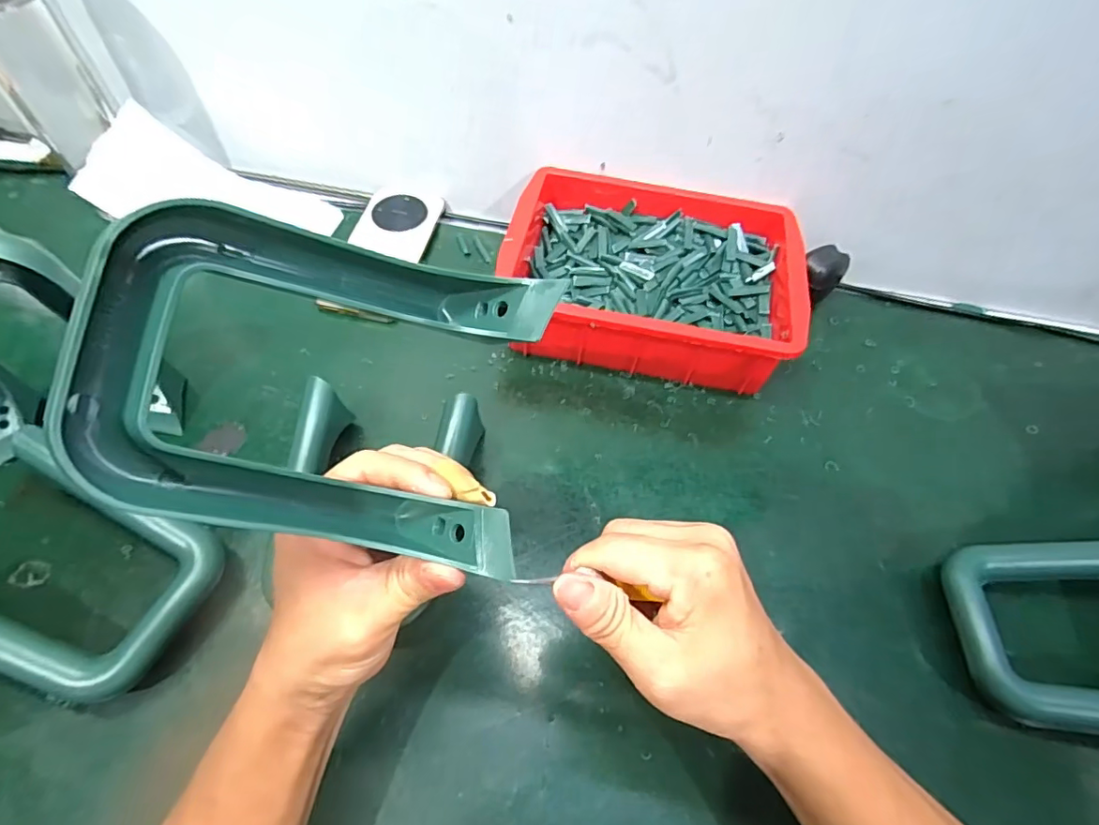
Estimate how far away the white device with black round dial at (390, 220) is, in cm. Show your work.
Edge pixels: (415, 189), (383, 254)
True span ≈ 7.4 cm
Span in the image = √((415 - 383)² + (254 - 189)²) = 72 px
Focal length ≈ 540 px
Depth = focal length × true span / span in the image = 540 × 7.4 / 72 = 55.5 cm
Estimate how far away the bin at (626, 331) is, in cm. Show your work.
Edge pixels: (497, 254), (811, 307)
True span ≈ 28.8 cm
Span in the image = √((811 - 497)² + (307 - 254)²) = 318 px
Depth = focal length × true span / span in the image = 540 × 28.8 / 318 = 48.9 cm
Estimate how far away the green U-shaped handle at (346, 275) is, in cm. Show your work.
Edge pixels: (46, 426), (508, 513)
True span ≈ 18.0 cm
Span in the image = √((508 - 46)² + (513 - 426)²) = 470 px
Depth = focal length × true span / span in the image = 540 × 18.0 / 470 = 20.7 cm
